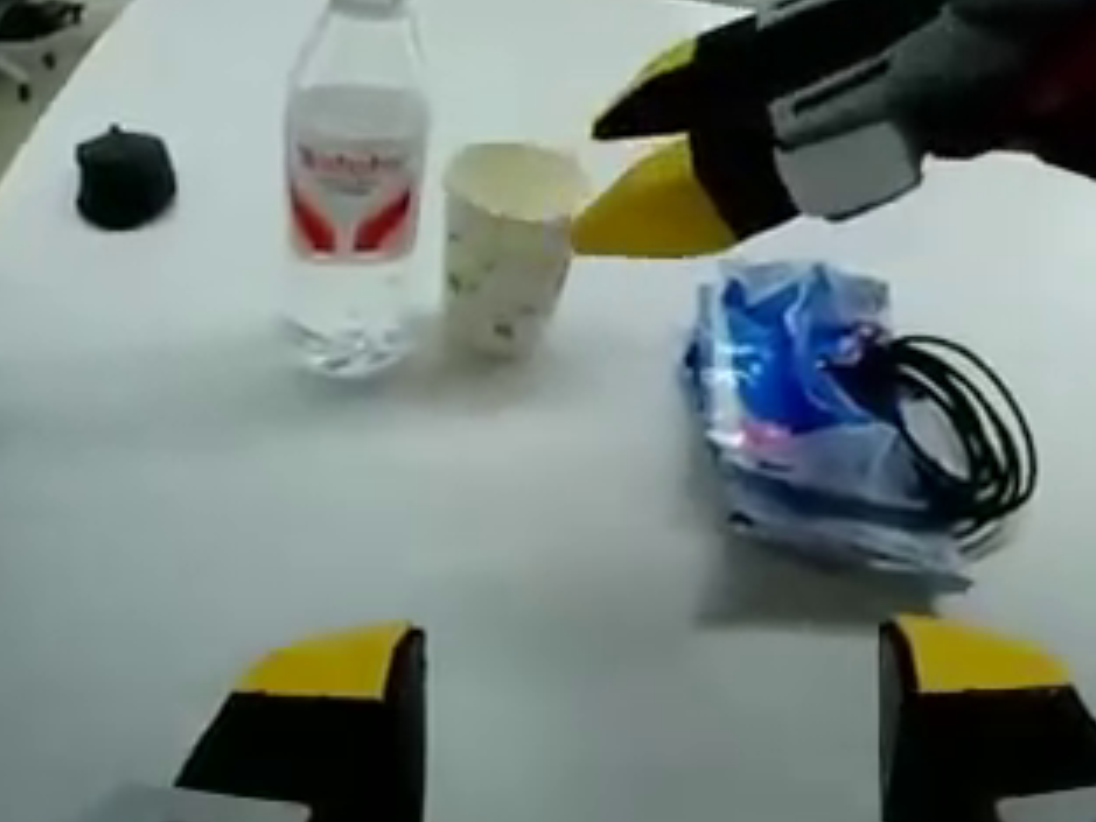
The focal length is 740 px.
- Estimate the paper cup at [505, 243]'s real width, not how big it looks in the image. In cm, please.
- 5.4 cm.
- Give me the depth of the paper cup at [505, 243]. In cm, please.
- 28.8 cm.
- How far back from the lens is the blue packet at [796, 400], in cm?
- 31.7 cm.
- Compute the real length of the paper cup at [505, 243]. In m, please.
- 0.100 m.
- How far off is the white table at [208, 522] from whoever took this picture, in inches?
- 8.7 in.
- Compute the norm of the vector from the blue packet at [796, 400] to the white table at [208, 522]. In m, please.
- 0.243 m.
